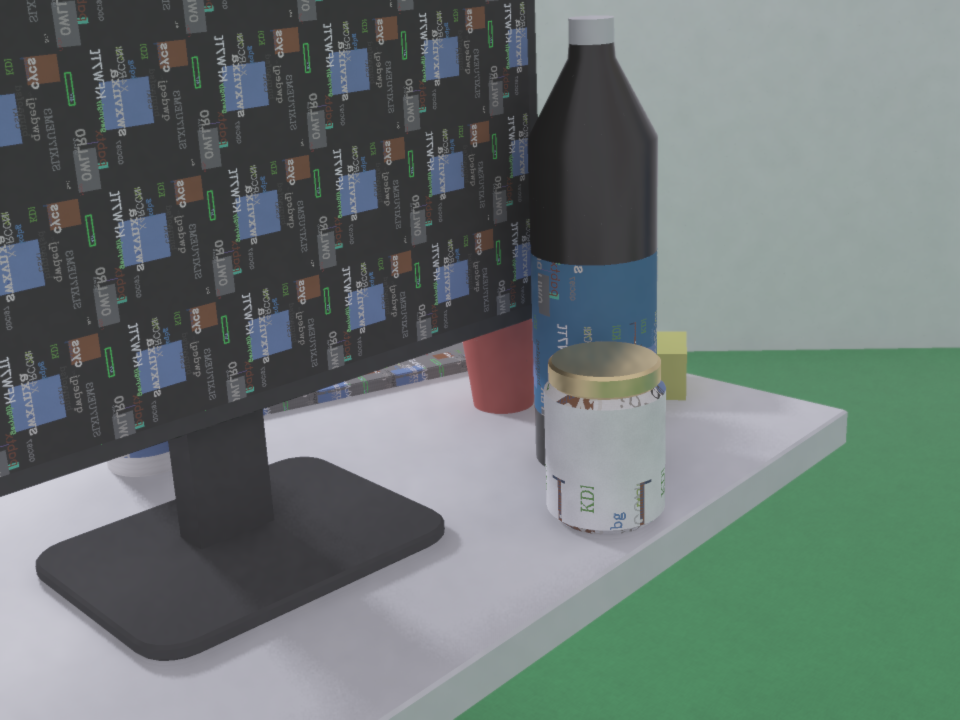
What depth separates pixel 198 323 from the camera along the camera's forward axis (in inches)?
29.48

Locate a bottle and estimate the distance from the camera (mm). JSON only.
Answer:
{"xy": [591, 208], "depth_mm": 832}

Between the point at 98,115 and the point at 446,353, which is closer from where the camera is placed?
the point at 98,115

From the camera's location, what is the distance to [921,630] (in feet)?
7.724

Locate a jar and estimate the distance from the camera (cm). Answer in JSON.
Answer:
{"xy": [605, 437], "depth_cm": 78.8}

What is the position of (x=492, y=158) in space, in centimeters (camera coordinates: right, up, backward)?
(0.9, 14.0, -88.2)

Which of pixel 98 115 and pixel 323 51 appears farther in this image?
pixel 323 51

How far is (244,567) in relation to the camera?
774mm

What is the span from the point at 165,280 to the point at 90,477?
26.6 centimetres

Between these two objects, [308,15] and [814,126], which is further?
[814,126]

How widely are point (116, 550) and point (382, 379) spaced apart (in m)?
0.329

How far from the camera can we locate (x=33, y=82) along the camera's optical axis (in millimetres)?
650

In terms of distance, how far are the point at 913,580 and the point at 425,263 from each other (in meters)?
1.956

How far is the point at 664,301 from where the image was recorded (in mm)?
3808

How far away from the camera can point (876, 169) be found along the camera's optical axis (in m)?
3.633

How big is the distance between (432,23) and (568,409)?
0.263m

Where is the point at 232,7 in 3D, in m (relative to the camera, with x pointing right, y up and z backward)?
(-0.140, 0.199, -0.718)

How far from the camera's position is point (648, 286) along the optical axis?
0.868m

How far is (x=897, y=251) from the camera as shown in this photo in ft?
12.168
